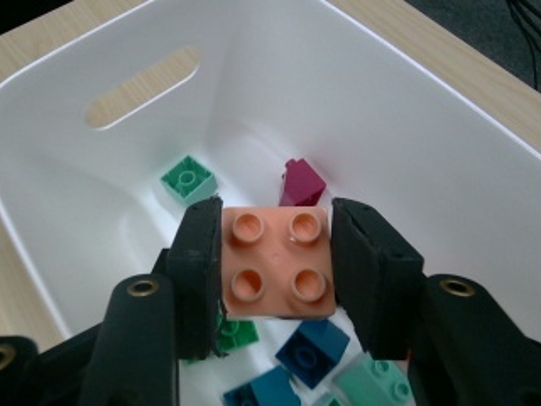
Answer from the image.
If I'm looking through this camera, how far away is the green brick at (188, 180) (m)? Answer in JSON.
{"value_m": 0.291}
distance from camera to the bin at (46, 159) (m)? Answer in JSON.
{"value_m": 0.201}
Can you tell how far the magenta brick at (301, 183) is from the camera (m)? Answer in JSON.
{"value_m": 0.274}
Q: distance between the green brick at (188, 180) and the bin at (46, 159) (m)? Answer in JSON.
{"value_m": 0.110}
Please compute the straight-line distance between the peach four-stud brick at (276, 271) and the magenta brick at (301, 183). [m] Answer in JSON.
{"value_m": 0.180}
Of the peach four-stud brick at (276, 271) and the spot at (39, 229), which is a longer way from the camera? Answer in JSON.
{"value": "spot at (39, 229)"}
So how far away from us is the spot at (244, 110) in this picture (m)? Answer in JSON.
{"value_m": 0.301}
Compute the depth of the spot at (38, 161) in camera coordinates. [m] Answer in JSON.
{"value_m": 0.194}
